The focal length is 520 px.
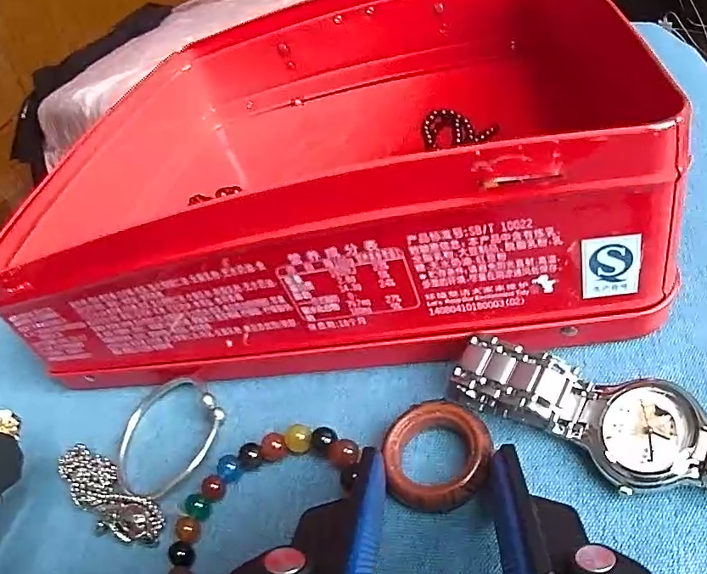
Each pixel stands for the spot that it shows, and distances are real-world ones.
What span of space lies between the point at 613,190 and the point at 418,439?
8.0 centimetres

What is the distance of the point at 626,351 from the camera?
0.431ft

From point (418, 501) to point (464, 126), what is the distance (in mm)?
148

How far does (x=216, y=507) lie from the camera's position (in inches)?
5.54

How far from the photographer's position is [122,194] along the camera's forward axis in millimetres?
259

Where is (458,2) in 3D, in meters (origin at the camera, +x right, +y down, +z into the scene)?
(0.055, -0.170, 0.273)

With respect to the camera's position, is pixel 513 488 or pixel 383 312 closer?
pixel 513 488

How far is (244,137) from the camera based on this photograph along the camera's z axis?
0.330m

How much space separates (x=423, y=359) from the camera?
0.151 meters

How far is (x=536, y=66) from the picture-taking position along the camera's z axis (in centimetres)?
26.9

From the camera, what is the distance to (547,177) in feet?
0.331

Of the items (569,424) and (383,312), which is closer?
(569,424)

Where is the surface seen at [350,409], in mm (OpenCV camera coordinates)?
(-1, 36, 150)

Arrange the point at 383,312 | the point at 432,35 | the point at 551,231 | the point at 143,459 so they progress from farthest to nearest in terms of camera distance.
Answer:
the point at 432,35, the point at 143,459, the point at 383,312, the point at 551,231

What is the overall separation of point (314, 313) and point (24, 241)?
14.7cm

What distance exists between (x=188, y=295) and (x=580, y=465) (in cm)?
11.5

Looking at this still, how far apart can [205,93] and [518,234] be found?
290 mm

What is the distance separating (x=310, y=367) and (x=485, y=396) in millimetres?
58

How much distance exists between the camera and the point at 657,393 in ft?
0.368

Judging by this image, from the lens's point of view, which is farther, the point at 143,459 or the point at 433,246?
the point at 143,459

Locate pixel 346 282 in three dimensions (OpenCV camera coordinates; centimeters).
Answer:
(-0.2, -0.1, 13.3)

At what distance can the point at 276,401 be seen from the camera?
6.39 inches

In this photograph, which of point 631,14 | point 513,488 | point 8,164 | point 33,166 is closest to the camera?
point 513,488
